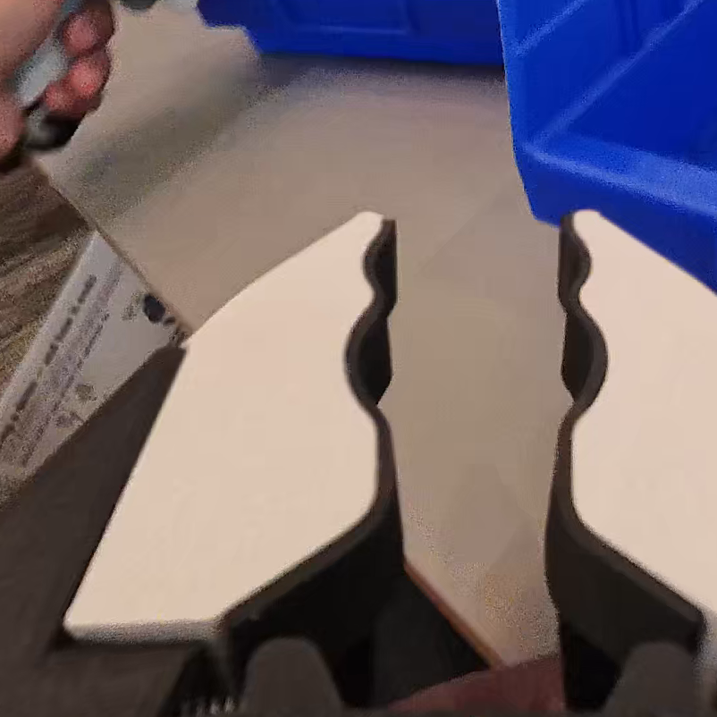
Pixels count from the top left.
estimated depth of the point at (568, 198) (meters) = 0.189
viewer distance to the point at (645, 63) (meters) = 0.203
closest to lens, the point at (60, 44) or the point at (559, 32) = point at (559, 32)
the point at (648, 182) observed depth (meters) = 0.166
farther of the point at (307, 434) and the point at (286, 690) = point at (307, 434)
